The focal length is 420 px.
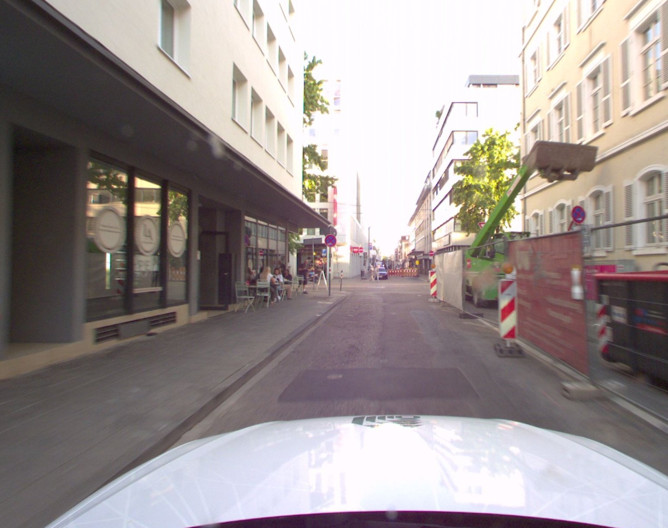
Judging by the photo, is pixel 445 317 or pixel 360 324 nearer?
pixel 360 324

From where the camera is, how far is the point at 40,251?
22.1 ft

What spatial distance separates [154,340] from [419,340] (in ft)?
16.8

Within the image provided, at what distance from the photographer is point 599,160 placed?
12.7 meters

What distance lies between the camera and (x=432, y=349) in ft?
23.8

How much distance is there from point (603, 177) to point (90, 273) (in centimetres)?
1385

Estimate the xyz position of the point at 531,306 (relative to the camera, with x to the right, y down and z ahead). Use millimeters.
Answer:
(3397, 713, 6812)

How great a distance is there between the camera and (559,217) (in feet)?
52.4

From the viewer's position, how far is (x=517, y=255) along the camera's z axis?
7347mm

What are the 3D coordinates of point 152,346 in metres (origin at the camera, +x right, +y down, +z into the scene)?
(-3.07, 1.41, 7.71)

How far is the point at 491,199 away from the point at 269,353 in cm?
3427

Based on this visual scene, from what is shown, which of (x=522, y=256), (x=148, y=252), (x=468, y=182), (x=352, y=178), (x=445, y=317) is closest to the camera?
(x=522, y=256)

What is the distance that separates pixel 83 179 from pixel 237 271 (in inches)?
282

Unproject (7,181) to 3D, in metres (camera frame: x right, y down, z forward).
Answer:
(-3.92, -1.00, 5.58)

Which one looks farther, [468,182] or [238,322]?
[468,182]

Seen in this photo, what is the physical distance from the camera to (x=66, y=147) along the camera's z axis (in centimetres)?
652

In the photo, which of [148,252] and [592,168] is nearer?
[148,252]

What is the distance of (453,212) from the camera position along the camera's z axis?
143 ft

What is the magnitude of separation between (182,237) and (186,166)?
5.40 feet

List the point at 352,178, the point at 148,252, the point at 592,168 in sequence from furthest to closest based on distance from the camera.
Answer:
the point at 352,178, the point at 592,168, the point at 148,252

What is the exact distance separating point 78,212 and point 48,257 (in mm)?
769

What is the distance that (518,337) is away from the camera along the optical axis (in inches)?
325

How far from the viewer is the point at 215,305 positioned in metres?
13.3
